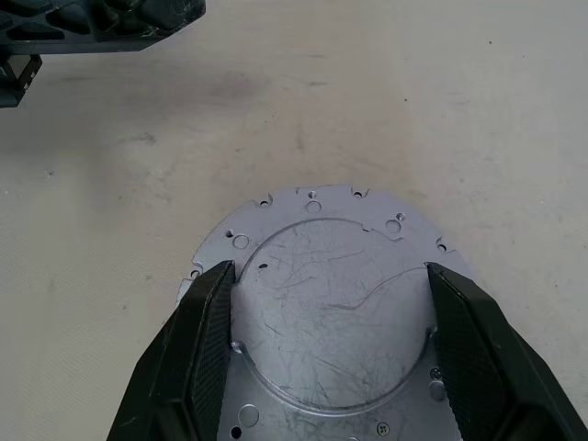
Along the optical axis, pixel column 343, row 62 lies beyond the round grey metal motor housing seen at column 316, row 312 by 95 mm.
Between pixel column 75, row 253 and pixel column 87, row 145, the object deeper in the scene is pixel column 87, row 145.
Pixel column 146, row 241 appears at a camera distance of 140 mm.
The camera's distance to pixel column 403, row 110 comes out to 176 mm.
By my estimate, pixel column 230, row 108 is 176 mm from the camera.
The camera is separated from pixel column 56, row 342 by 121 mm.
